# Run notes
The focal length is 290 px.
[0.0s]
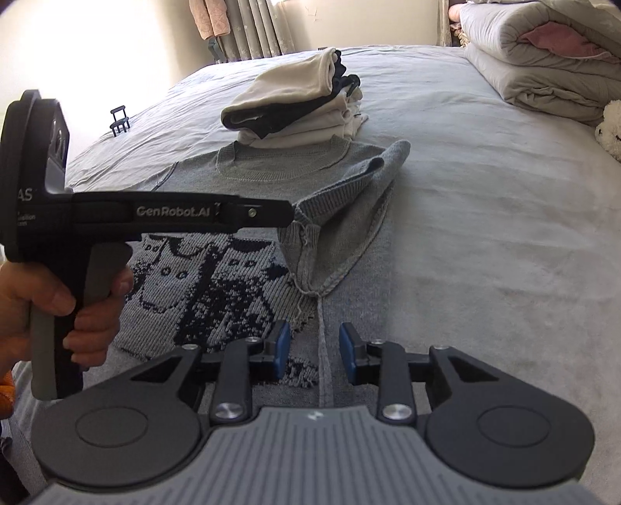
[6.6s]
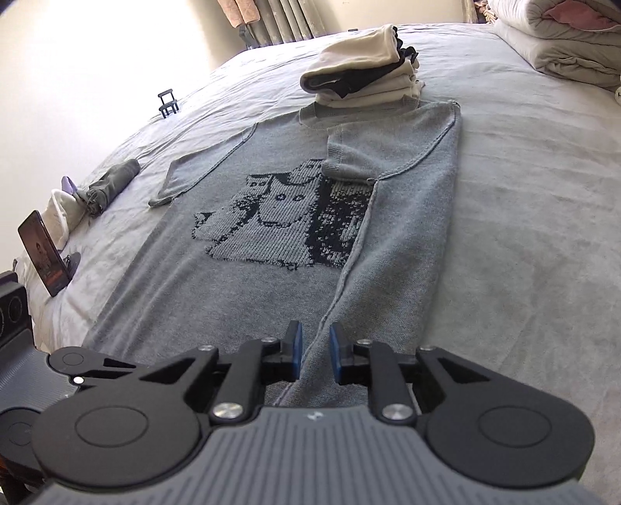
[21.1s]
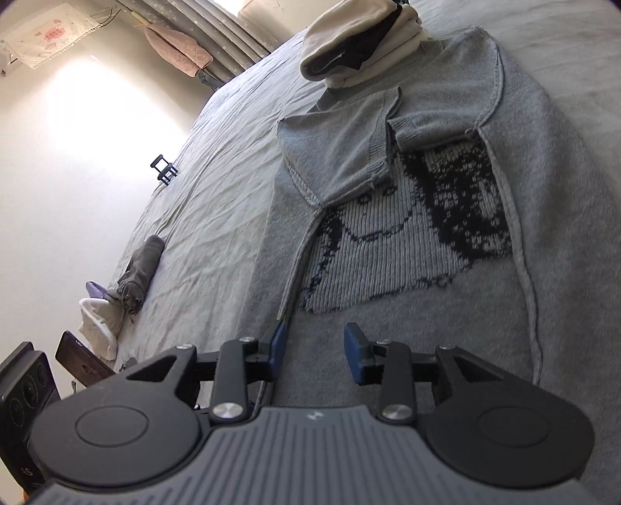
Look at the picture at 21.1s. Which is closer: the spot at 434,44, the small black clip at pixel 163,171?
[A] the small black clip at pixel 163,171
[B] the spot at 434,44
[B] the spot at 434,44

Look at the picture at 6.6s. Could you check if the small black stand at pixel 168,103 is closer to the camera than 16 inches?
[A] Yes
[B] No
[B] No

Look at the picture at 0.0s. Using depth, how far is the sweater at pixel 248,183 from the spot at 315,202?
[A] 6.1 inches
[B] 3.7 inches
[A] 6.1 inches

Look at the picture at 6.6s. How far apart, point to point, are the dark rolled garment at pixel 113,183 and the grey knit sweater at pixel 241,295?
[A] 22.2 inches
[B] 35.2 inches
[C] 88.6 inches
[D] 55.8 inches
[A] 22.2 inches

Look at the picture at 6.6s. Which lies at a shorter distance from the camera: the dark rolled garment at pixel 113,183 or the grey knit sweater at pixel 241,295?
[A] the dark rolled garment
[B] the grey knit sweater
[B] the grey knit sweater

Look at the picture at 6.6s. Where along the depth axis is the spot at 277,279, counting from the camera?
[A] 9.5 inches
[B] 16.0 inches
[A] 9.5 inches

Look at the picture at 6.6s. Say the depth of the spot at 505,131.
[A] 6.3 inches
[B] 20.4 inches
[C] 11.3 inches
[C] 11.3 inches

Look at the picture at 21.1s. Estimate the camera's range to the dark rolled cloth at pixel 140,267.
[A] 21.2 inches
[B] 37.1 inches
[A] 21.2 inches

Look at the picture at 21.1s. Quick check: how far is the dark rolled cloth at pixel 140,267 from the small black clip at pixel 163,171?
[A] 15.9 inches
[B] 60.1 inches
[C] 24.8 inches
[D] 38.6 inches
[C] 24.8 inches

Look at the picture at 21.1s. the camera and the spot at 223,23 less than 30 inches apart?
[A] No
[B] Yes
[A] No

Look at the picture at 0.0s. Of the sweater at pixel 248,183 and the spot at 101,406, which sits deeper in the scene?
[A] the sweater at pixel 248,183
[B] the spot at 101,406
[A] the sweater at pixel 248,183

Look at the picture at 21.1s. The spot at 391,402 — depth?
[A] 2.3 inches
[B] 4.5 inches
[A] 2.3 inches

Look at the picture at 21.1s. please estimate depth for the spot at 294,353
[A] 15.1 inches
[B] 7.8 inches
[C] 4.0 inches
[B] 7.8 inches

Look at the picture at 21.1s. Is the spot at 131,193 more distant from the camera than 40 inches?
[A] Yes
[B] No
[A] Yes

